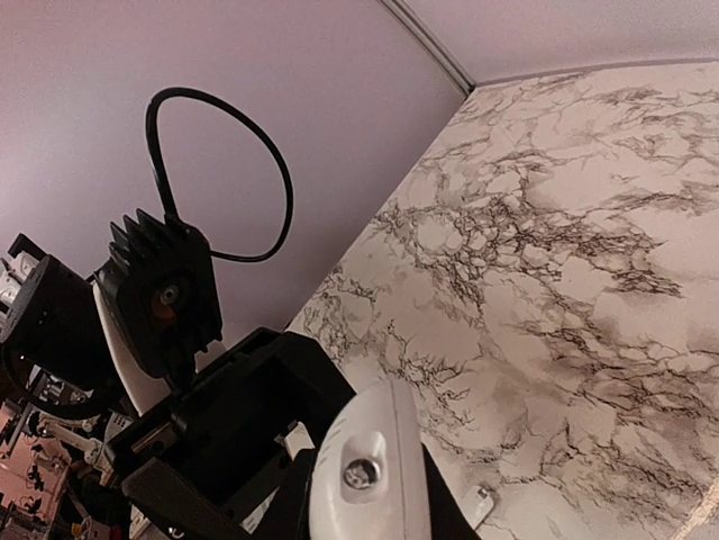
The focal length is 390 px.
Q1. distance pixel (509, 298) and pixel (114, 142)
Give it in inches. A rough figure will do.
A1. approx 27 inches

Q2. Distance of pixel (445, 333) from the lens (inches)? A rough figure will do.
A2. Around 16 inches.

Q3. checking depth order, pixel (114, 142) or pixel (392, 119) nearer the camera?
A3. Going with pixel (114, 142).

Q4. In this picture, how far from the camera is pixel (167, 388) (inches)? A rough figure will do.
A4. About 6 inches.

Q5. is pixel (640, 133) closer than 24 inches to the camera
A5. yes

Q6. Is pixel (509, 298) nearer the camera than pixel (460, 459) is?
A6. no

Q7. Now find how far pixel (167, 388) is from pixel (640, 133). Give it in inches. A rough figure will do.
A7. ~19 inches

